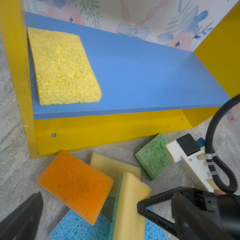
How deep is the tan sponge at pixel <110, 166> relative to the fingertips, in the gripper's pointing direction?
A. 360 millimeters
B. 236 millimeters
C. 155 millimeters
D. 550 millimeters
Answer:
C
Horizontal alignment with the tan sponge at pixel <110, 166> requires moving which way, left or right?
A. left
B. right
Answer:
B
